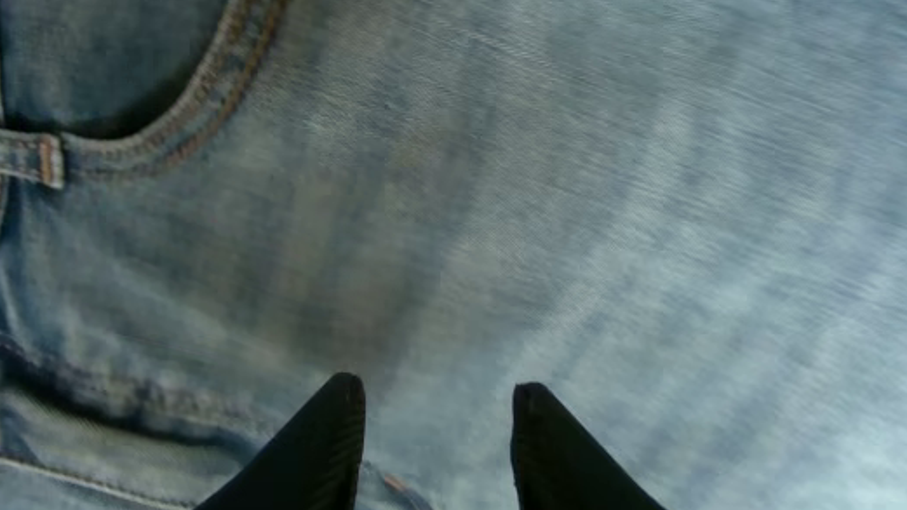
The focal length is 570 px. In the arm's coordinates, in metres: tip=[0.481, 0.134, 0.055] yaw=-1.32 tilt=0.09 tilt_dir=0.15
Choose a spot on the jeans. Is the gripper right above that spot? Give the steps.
Jeans: pixel (453, 141)
Spot straight below the gripper: (437, 246)
Error right in the picture ≈ 0.003 m
Error up in the picture ≈ 0.029 m
Picture right, in the arm's axes = (cos(yaw), sin(yaw)) = (cos(-1.32), sin(-1.32)) = (0.248, -0.969)
Picture up, in the arm's axes = (-sin(yaw), cos(yaw)) = (0.969, 0.248)
Move = error right × picture right + error up × picture up = 0.003 × (0.248, -0.969) + 0.029 × (0.969, 0.248) = (0.029, 0.004) m
New position = tip + move = (0.481, 0.134) + (0.029, 0.004) = (0.510, 0.138) m
Length of the move = √(0.029² + 0.004²) = 0.029 m
Lined up (within 0.02 m)? 0.029 ≥ 0.02, so no
